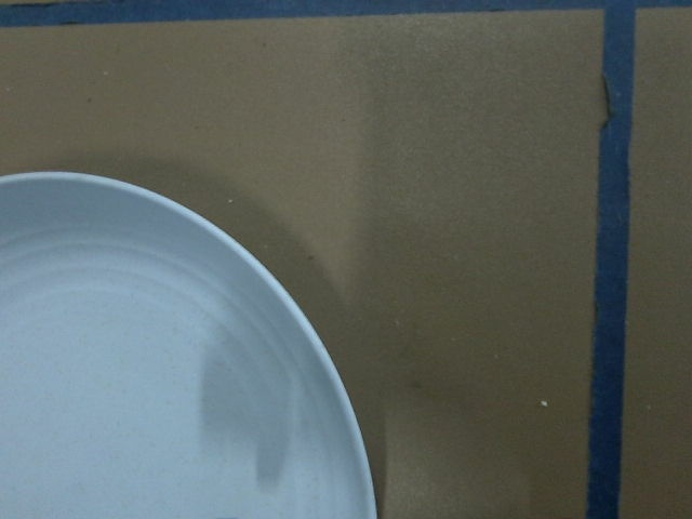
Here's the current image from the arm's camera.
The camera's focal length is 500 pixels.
Prompt: Estimate depth: point <256, 344>.
a. 8.2 cm
b. 17.0 cm
Response: b. 17.0 cm

Prompt: Estimate depth: point <145, 465>.
a. 11.5 cm
b. 18.1 cm
Response: b. 18.1 cm

Prompt: Estimate depth: point <443, 476>.
a. 58.2 cm
b. 17.0 cm
c. 31.4 cm
Response: b. 17.0 cm

Prompt: Estimate depth: point <670, 18>.
a. 47.1 cm
b. 28.0 cm
c. 9.9 cm
d. 16.7 cm
Response: d. 16.7 cm

Prompt: Estimate depth: point <414, 187>.
a. 8.4 cm
b. 12.2 cm
c. 17.7 cm
d. 25.6 cm
Response: c. 17.7 cm

